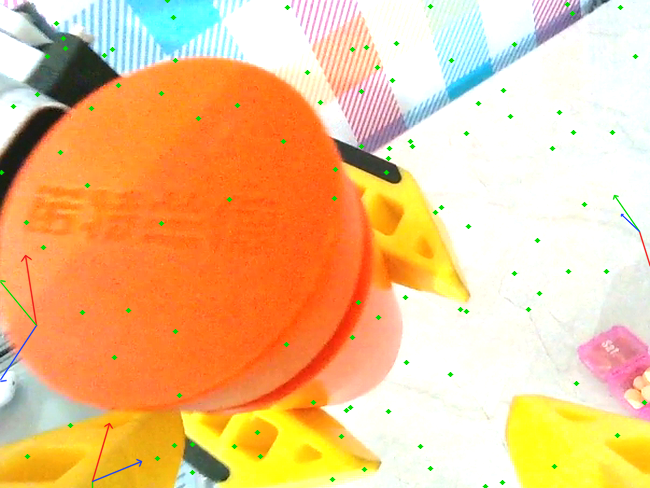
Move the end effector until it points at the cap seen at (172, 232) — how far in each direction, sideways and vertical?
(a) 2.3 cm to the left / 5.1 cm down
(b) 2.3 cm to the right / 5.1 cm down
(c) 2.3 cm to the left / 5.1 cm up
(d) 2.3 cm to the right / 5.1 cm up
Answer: c
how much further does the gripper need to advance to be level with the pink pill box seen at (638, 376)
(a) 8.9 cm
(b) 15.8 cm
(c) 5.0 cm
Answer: b
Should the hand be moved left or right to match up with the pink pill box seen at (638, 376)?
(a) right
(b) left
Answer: a
